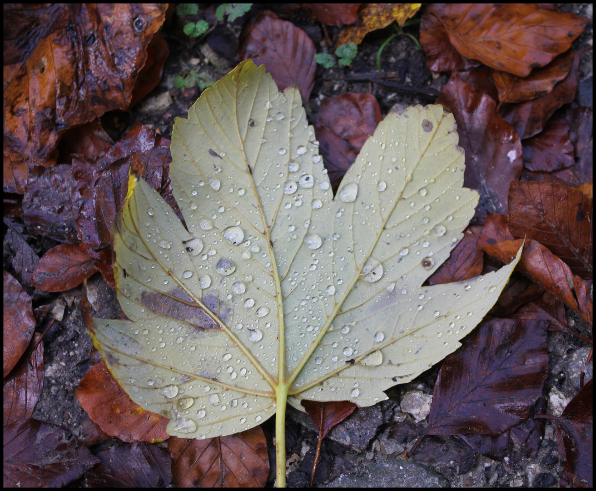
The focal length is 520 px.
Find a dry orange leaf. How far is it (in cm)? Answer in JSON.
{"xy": [509, 33], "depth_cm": 20.4}
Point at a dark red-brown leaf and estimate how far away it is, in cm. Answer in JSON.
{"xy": [483, 144], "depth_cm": 19.8}
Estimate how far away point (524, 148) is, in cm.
20.3
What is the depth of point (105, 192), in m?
0.186
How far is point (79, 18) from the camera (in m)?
0.204
